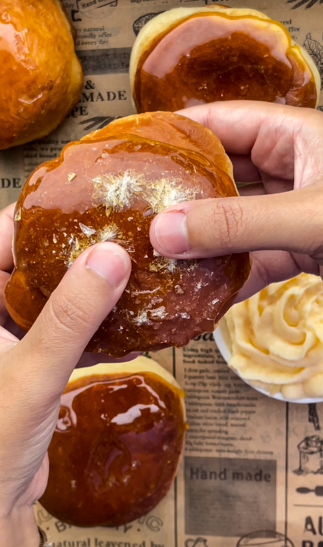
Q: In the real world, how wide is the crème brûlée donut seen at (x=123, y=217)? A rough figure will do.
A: Best guess: 9cm.
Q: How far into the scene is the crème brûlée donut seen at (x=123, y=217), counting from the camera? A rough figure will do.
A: 22cm, roughly.
